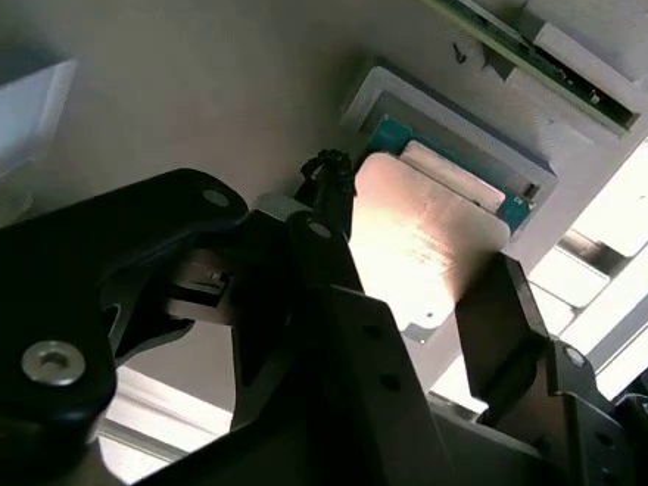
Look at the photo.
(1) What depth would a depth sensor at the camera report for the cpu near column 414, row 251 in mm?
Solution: 153 millimeters
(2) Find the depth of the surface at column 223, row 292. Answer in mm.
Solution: 116 millimeters
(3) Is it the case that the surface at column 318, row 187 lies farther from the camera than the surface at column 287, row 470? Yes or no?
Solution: Yes
